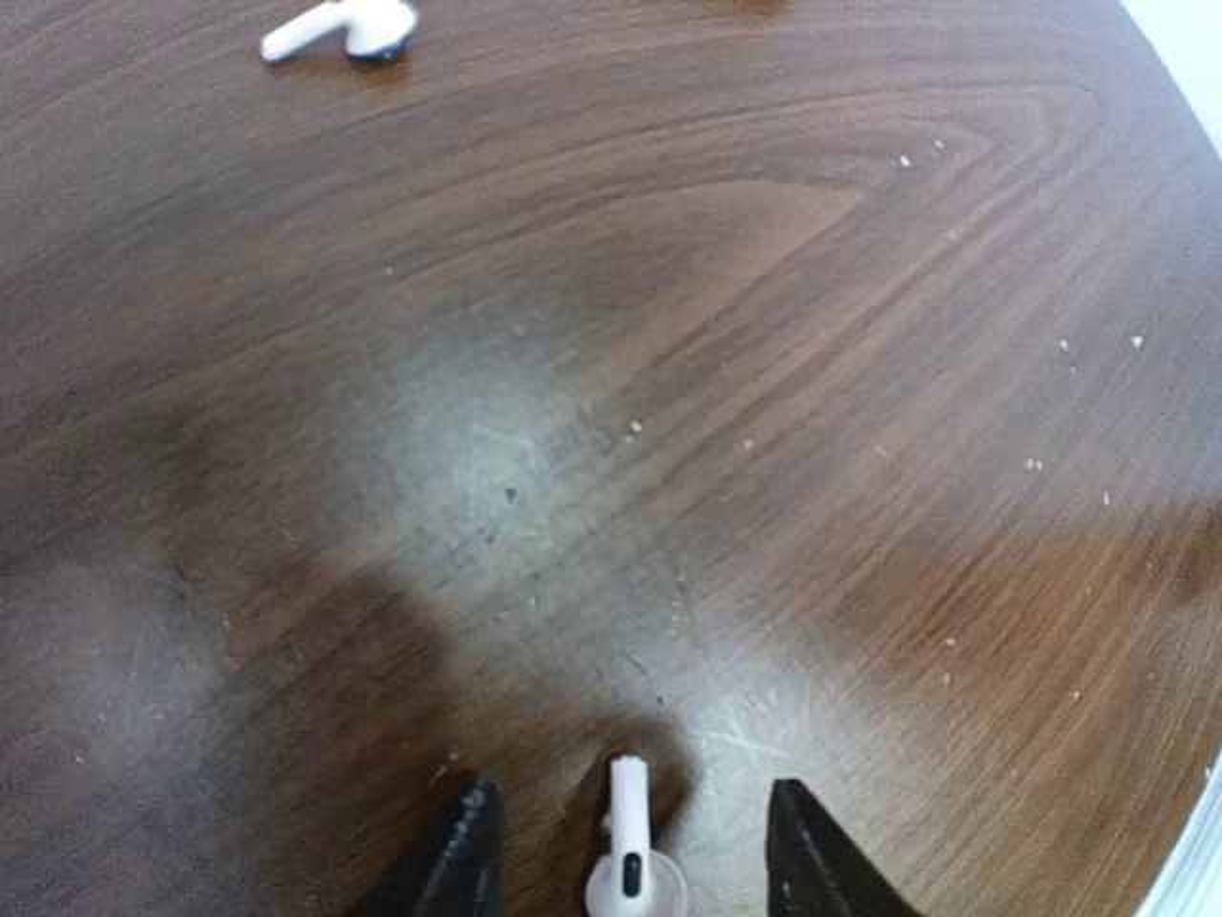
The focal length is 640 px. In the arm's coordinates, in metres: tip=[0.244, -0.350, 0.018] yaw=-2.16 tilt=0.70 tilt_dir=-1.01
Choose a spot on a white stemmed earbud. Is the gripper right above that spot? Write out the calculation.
White stemmed earbud: at (379, 27)
Going straight down, the gripper lands at: (624, 802)
Error right in the image: about -0.056 m
Error up in the image: about 0.144 m
Image right, in the arm's axes = (cos(yaw), sin(yaw)) = (cos(-2.16), sin(-2.16)) = (-0.556, -0.831)
Image up, in the arm's axes = (-sin(yaw), cos(yaw)) = (0.831, -0.556)
Move = error right * image right + error up * image up = -0.056 * (-0.556, -0.831) + 0.144 * (0.831, -0.556) = (0.151, -0.034) m
Target = tip + move = (0.244, -0.350) + (0.151, -0.034) = (0.395, -0.384) m
Length of the move = sqrt(0.151^2 + (-0.034)^2) = 0.155 m
Lined up (within 0.02 m)? 0.155 >= 0.02, so no
